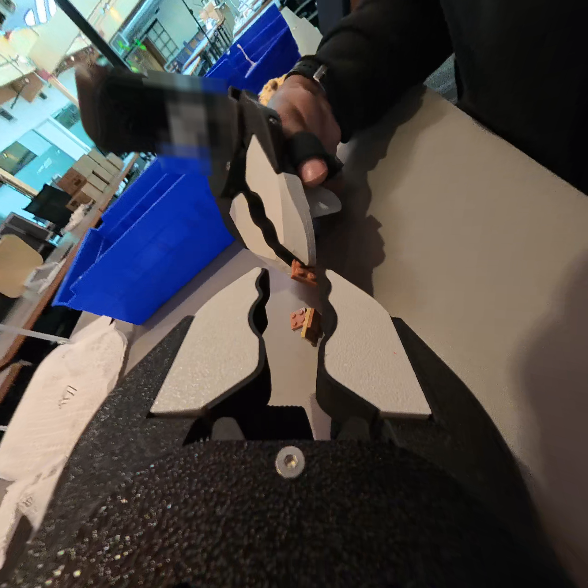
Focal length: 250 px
In the depth comparison of the point at <448, 220> and the point at <22, 457>, the closer one is the point at <448, 220>.
The distance between the lens and the grey worktable @ <460, 241> is 17 cm.
The distance of the point at <22, 457> from the grey worktable @ <460, 241> is about 53 cm.
The camera is separated from the point at <313, 299> by 22 cm.
